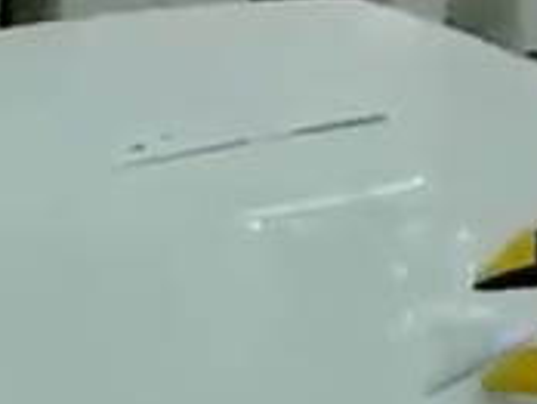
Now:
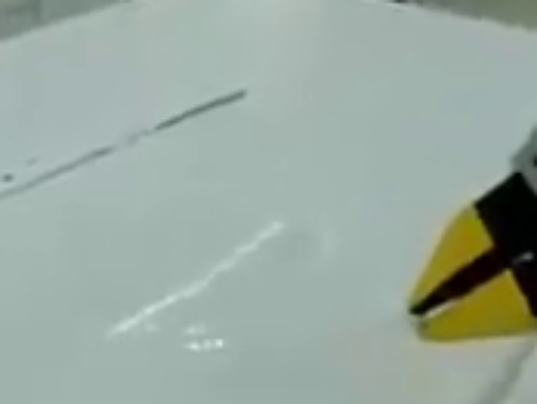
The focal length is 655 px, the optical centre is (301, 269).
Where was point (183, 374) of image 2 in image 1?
[310, 394]
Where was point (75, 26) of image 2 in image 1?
[198, 14]
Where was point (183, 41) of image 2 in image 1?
[320, 53]
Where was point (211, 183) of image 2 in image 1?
[348, 202]
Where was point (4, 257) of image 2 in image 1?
[122, 228]
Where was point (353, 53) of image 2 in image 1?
[490, 103]
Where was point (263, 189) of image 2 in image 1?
[402, 220]
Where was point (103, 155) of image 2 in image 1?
[235, 148]
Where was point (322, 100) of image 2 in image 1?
[460, 142]
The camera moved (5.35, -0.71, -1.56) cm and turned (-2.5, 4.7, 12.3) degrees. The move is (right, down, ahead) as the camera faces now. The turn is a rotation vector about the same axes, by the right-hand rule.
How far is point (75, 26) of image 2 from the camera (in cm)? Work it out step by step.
Same point in image 1: (198, 14)
Lens distortion: too large to triangulate
Depth by eye ≈ 106.8 cm
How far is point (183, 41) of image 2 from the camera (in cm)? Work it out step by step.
Same point in image 1: (320, 53)
Lens distortion: too large to triangulate
Depth by eye ≈ 89.4 cm
